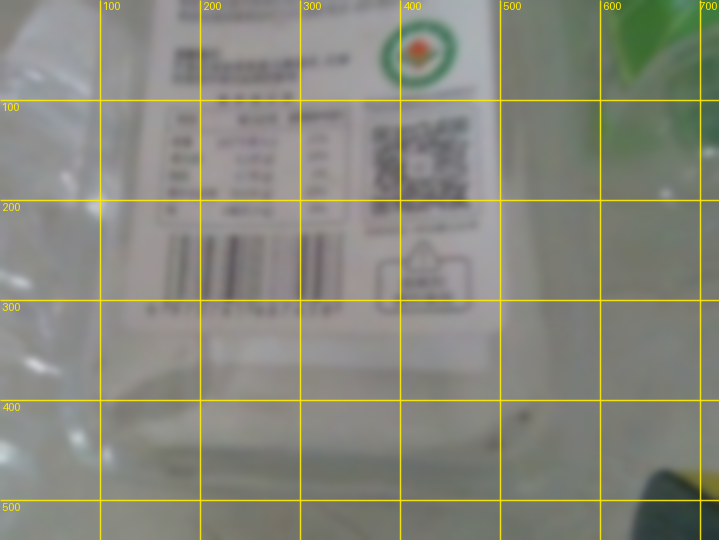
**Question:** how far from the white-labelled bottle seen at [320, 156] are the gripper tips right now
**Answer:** 0.058m

